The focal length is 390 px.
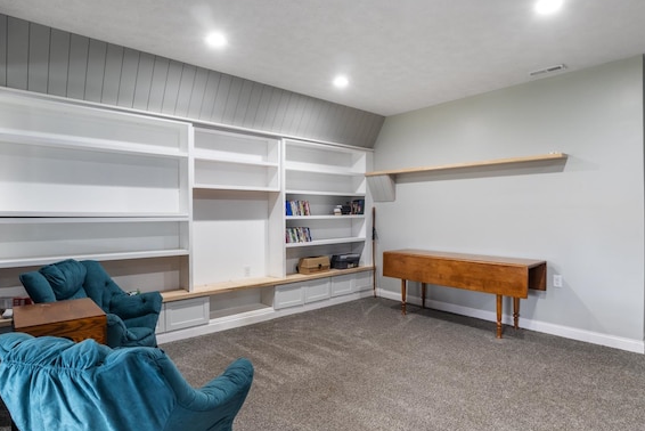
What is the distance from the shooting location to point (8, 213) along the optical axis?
2.85 meters

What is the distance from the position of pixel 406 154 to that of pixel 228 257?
2.64m

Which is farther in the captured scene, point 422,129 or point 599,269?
point 422,129

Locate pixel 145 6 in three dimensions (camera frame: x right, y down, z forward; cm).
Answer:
(-114, -134, 244)

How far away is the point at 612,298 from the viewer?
357cm

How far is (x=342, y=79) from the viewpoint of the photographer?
3.84 metres

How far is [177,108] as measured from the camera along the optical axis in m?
3.65

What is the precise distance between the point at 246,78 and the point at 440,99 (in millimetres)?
2275

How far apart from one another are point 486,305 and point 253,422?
3.09 m

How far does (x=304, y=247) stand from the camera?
5.18 metres

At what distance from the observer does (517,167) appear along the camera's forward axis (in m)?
4.12

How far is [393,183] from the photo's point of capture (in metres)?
5.24

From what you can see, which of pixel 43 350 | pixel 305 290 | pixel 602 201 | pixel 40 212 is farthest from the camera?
pixel 305 290

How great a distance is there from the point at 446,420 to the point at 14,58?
3.79 m

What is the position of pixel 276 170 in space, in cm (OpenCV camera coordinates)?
(-55, -53, 455)

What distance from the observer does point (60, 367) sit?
1.14m

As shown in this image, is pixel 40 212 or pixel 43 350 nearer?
pixel 43 350

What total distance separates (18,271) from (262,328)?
7.22 feet

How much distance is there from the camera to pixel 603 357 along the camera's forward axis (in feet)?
10.9

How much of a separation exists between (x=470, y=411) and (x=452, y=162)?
295 cm

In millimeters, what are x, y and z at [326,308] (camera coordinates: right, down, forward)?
(46, 1166, 4858)

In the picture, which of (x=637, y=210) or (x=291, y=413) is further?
(x=637, y=210)

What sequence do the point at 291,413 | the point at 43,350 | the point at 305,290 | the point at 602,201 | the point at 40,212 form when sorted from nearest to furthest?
the point at 43,350
the point at 291,413
the point at 40,212
the point at 602,201
the point at 305,290
